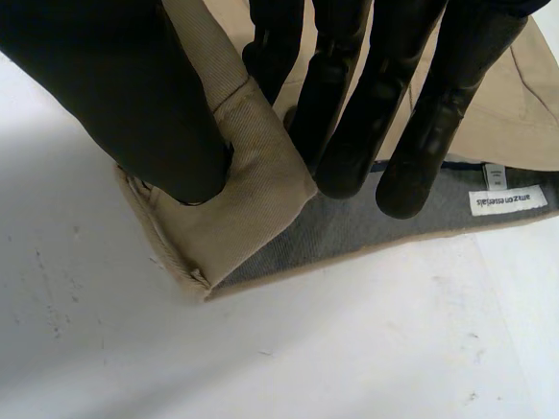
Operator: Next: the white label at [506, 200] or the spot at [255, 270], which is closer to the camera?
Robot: Going with the spot at [255, 270].
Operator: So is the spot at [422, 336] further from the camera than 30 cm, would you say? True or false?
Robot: false
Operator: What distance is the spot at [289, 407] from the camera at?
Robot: Roughly 16.4 cm from the viewpoint.
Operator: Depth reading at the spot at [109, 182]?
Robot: It's roughly 15.1 cm from the lens.
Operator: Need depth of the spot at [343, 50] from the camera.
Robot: It's 12.7 cm away.
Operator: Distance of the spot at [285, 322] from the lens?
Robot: Approximately 17.3 cm.
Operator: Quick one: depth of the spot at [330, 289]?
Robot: Estimated at 18.8 cm.
